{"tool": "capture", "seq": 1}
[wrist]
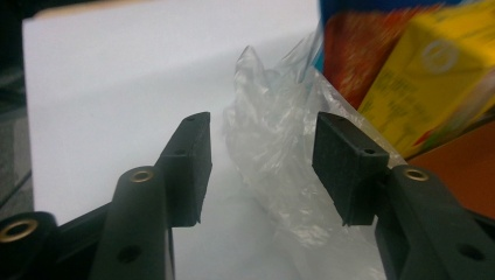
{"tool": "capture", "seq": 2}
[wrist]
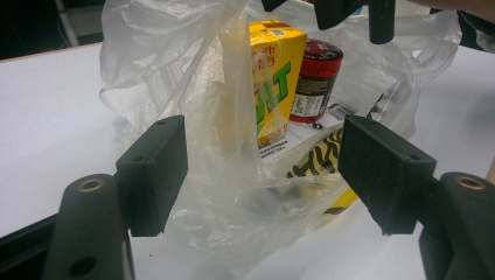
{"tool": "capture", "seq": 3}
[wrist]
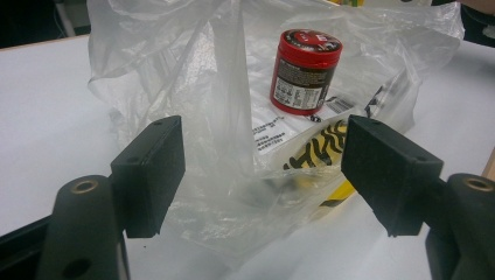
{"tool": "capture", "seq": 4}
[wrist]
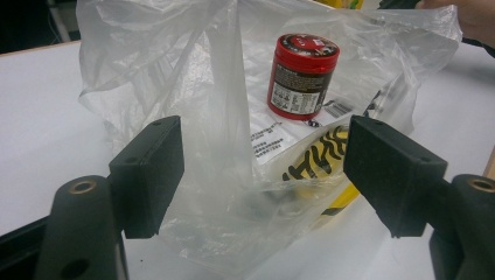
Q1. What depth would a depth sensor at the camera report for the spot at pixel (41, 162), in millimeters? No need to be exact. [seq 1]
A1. 182 mm.

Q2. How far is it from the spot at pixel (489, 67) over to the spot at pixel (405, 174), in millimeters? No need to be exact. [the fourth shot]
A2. 582 mm.

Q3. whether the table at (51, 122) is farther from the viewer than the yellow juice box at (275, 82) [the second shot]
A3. Yes.

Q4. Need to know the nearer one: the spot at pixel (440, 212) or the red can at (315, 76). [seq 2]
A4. The spot at pixel (440, 212).

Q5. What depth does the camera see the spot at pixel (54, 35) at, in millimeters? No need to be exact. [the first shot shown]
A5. 276 mm.

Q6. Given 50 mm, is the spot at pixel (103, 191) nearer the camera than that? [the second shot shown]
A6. No.

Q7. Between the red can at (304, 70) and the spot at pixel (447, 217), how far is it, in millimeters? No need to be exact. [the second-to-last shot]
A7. 202 mm.

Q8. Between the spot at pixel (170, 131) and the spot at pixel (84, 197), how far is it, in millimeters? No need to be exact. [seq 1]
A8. 76 mm.

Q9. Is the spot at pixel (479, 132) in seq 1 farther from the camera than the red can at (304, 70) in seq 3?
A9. No.

